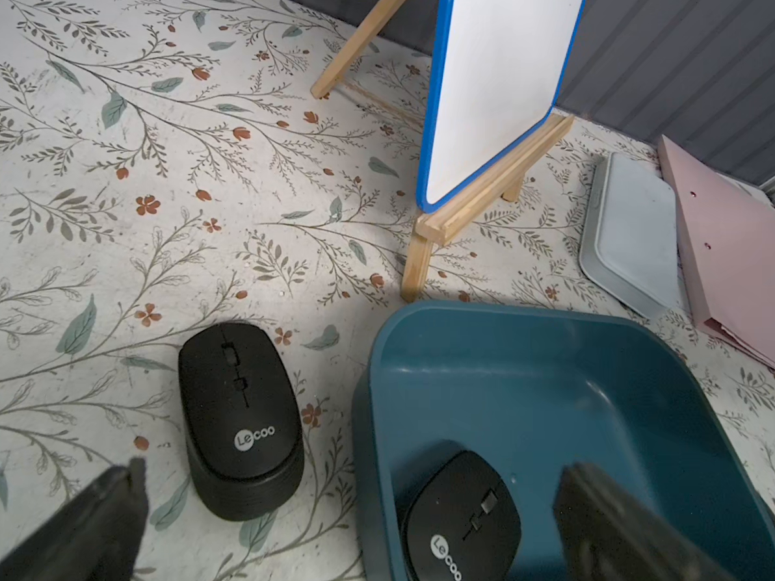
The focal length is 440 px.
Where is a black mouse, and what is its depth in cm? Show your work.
Pixel: (244, 426)
Endpoints: (187, 427), (298, 413)
Size in the image = sqrt((298 - 187)^2 + (427 - 413)^2) = 112 px
Actual size: about 5.6 cm
Distance from the camera = focal length * actual size / size in the image = 440 * 5.6 / 112 = 22.0 cm
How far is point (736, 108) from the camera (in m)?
0.63
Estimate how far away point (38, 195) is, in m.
0.28
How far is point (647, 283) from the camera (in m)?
0.40
